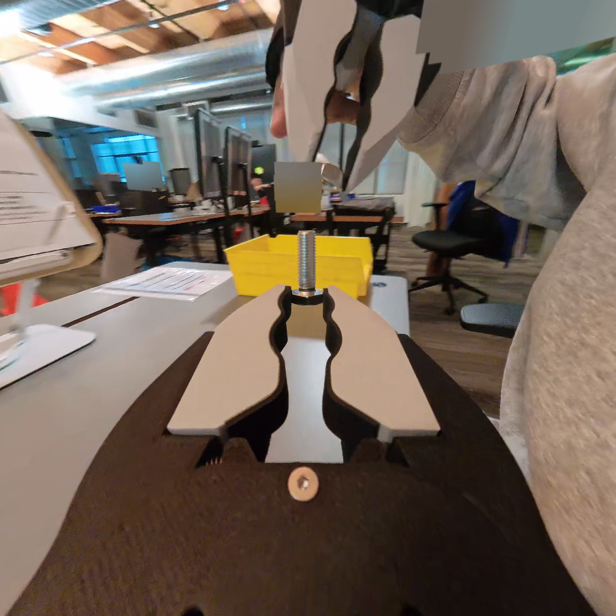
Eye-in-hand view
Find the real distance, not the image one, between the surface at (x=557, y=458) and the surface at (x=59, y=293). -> 148.7 inches.
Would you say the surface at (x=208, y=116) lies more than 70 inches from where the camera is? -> No.
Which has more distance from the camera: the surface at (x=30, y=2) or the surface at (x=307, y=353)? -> The surface at (x=30, y=2).
